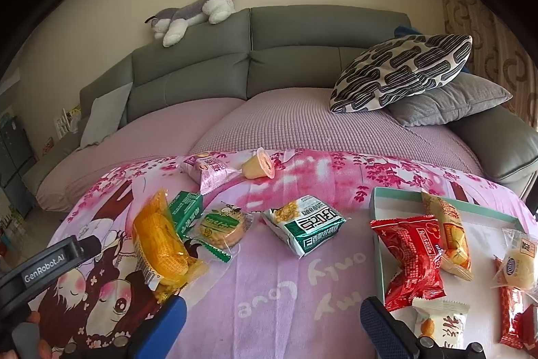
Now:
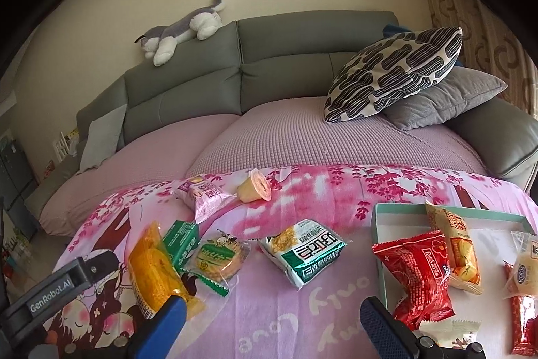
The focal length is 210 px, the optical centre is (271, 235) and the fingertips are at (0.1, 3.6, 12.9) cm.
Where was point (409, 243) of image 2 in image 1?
[405, 222]
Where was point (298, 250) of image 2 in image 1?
[300, 222]
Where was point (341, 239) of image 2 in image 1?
[340, 215]
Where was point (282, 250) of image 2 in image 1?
[285, 220]
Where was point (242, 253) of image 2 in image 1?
[245, 223]
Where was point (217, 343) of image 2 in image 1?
[217, 308]
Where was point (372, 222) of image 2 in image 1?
[370, 204]
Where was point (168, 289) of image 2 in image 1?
[173, 251]
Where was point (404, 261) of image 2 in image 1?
[399, 236]
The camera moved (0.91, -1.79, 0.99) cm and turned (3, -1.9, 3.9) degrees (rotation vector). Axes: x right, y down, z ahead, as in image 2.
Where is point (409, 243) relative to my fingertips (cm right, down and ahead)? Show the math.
In image 1: (405, 222)
Lens distortion: too large to triangulate
Estimated depth ≈ 14.4 cm
Right of the camera ≈ 11.2 cm
Down from the camera ≈ 0.6 cm
Offset = (right, down, depth) − fingertips = (11.2, 0.6, 14.4) − (0.1, 3.6, 12.9) = (11.1, -3.0, 1.5) cm
Between the fingers? no
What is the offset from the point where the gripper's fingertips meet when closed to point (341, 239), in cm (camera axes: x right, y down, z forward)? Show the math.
In image 1: (340, 215)
Lens distortion: too large to triangulate
Estimated depth ≈ 19.3 cm
Right of the camera ≈ 6.6 cm
Down from the camera ≈ 0.4 cm
Offset = (right, down, depth) − fingertips = (6.6, 0.4, 19.3) − (0.1, 3.6, 12.9) = (6.5, -3.2, 6.4) cm
Between the fingers? no
